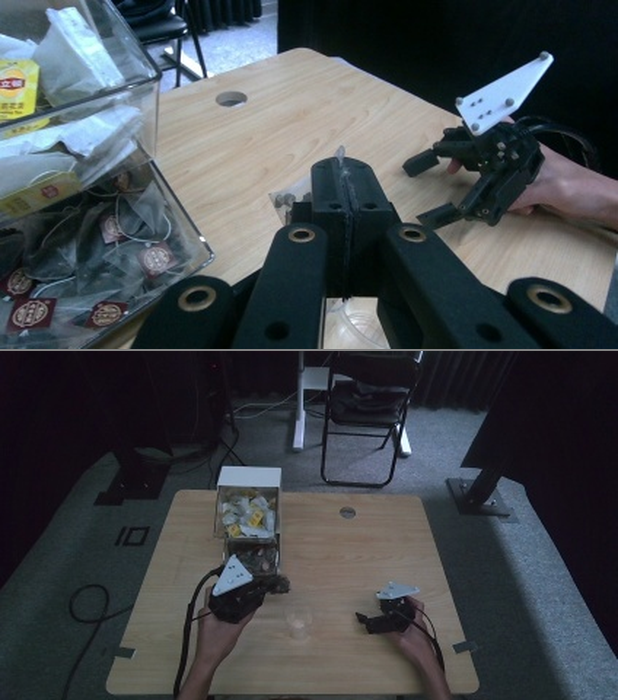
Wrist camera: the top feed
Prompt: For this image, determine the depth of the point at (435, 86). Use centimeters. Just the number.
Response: 124.5

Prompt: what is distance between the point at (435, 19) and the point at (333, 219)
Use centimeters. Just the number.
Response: 129.0

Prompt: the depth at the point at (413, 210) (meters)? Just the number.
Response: 0.363

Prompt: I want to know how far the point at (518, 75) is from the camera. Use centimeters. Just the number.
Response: 28.0

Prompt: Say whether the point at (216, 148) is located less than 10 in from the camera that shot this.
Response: No

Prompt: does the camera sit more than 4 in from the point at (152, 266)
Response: Yes

